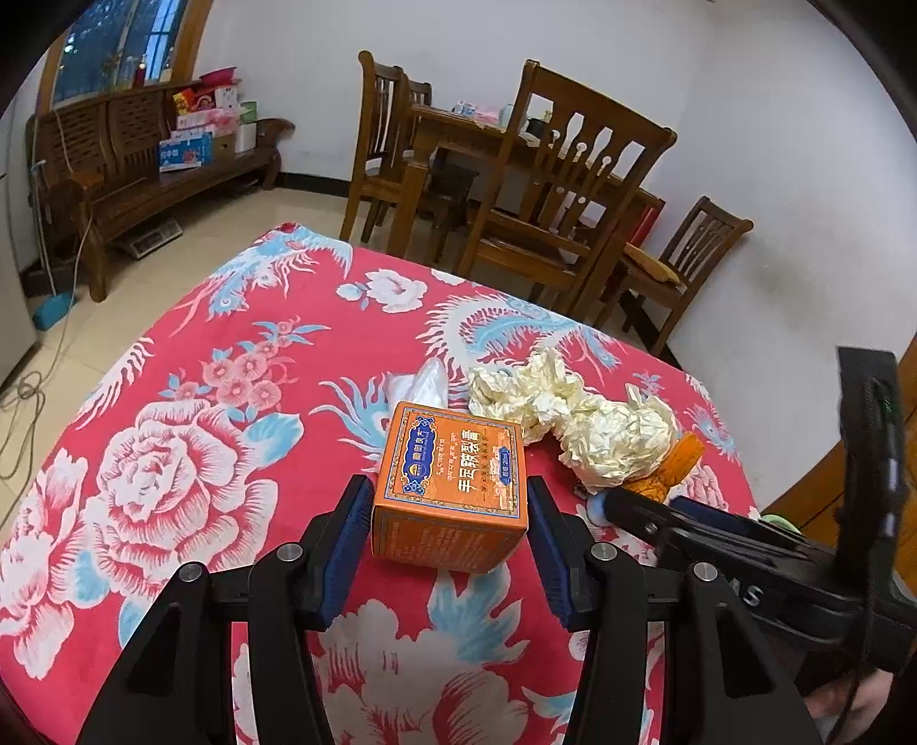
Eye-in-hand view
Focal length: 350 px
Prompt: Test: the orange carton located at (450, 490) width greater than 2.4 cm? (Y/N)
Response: Y

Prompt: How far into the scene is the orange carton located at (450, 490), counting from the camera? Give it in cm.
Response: 10.4 cm

